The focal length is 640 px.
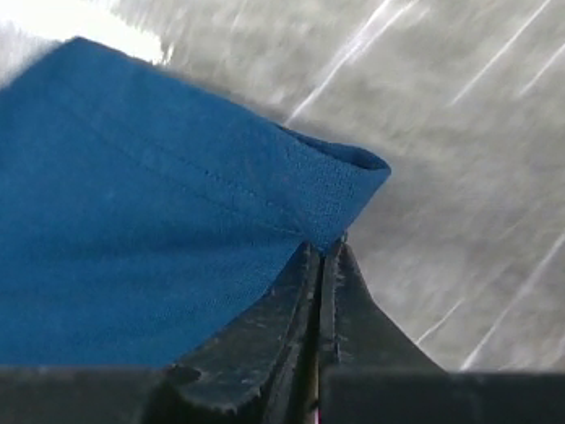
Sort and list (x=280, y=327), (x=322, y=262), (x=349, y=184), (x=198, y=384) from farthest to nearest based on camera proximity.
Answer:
(x=349, y=184)
(x=322, y=262)
(x=280, y=327)
(x=198, y=384)

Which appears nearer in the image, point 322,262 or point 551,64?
point 322,262

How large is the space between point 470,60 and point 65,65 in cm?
14.7

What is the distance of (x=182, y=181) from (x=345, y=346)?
15.7 cm

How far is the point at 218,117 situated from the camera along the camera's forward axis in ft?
0.76

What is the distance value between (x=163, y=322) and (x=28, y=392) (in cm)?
21.2

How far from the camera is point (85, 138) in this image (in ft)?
0.77

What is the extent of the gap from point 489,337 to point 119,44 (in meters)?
0.18

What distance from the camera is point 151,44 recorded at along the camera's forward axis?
231 millimetres

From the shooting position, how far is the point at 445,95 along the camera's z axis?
233mm

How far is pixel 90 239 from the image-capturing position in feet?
0.78

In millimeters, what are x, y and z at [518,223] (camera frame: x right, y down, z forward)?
(92, 5, 242)

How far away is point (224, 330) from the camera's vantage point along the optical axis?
0.317 ft

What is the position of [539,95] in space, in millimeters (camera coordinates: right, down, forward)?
(98, -45, 233)

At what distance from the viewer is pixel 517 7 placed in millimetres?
227

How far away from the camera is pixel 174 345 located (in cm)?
24.4

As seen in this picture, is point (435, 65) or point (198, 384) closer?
point (198, 384)

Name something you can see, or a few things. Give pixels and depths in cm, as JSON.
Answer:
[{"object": "hem", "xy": [338, 176], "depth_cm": 22.4}]
